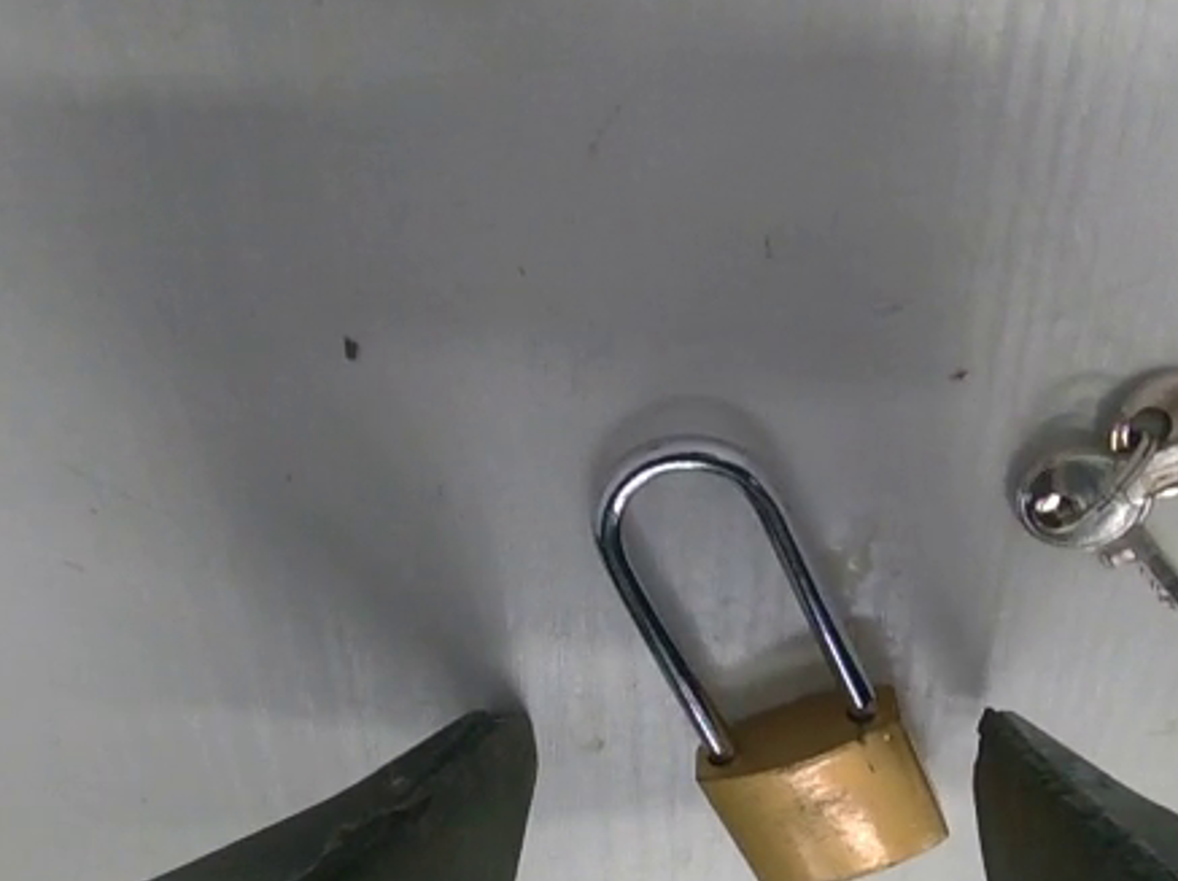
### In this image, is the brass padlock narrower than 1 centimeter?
no

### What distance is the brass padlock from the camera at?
14.6 centimeters

